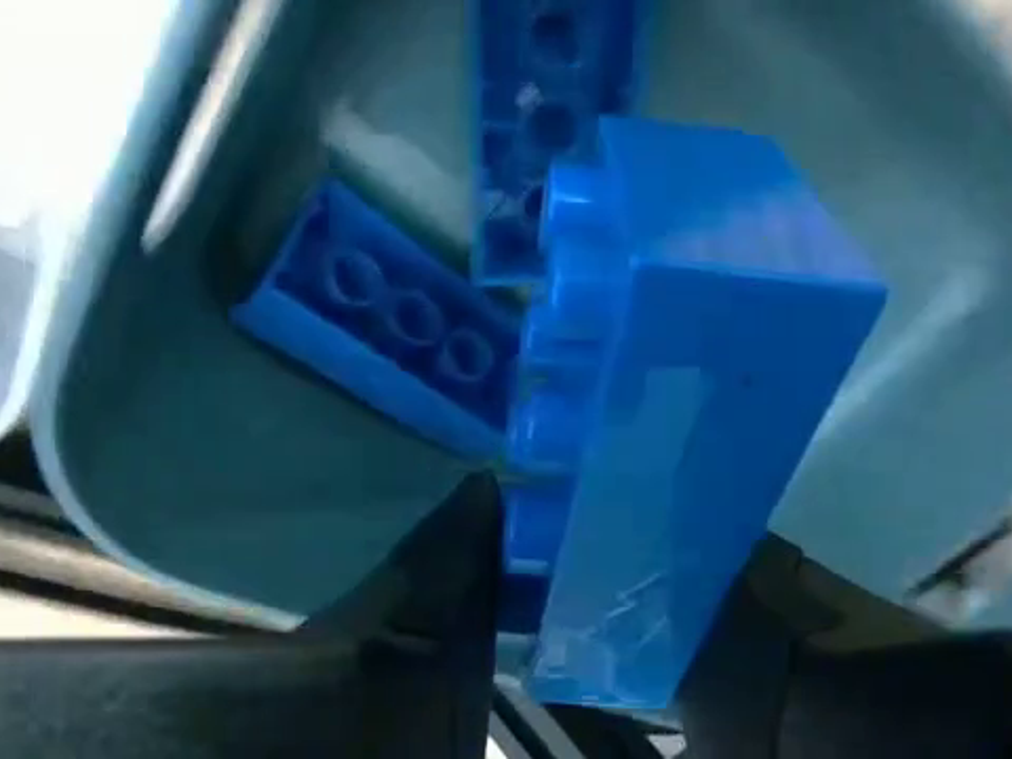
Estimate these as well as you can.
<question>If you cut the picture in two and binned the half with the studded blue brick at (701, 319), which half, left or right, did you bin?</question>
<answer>right</answer>
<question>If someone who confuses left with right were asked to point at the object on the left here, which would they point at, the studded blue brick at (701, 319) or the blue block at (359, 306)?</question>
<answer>the studded blue brick</answer>
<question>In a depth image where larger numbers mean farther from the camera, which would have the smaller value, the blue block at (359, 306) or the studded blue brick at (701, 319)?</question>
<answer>the studded blue brick</answer>
